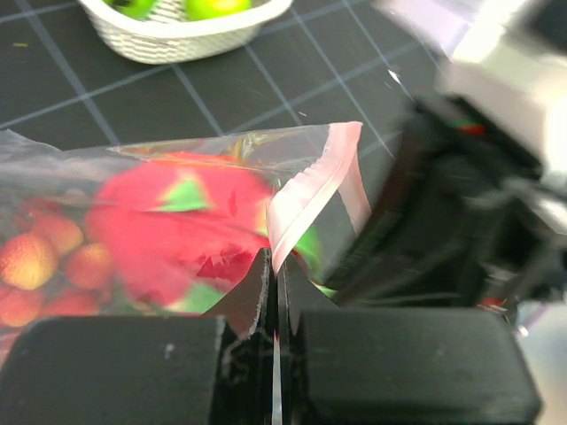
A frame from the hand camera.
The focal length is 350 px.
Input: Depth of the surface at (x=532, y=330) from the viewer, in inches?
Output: around 20.7 in
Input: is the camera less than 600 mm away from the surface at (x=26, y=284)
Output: yes
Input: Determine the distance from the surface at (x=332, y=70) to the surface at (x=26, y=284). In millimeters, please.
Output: around 451 mm
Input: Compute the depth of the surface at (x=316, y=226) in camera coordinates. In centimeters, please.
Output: around 43.1 cm
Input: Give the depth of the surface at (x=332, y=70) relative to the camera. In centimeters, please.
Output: around 50.7 cm
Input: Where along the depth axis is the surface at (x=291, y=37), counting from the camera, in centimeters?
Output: around 49.4 cm
